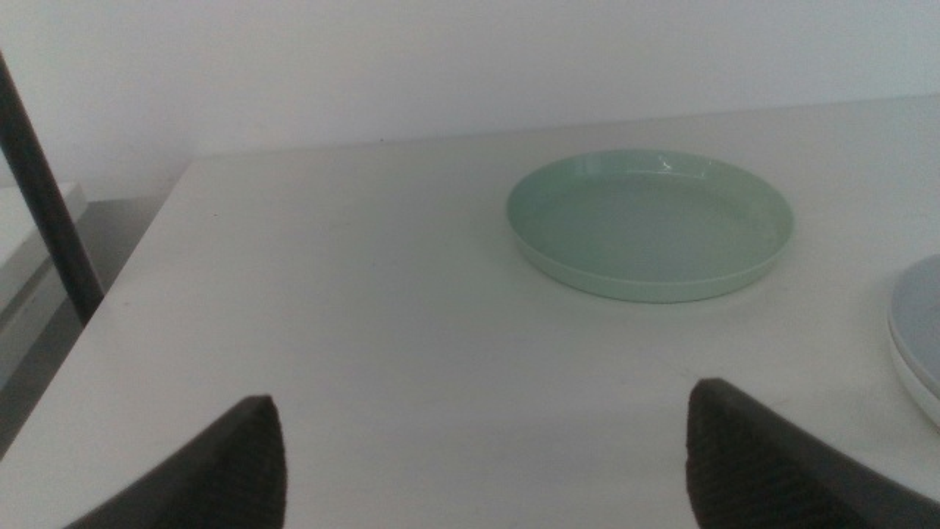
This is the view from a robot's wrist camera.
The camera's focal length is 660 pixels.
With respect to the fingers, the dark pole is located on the left.
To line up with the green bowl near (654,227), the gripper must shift right.
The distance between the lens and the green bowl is 0.47m.
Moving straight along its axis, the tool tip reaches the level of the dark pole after 0.28m.
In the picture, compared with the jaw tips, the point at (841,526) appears lower.
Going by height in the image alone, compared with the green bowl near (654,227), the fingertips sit lower.
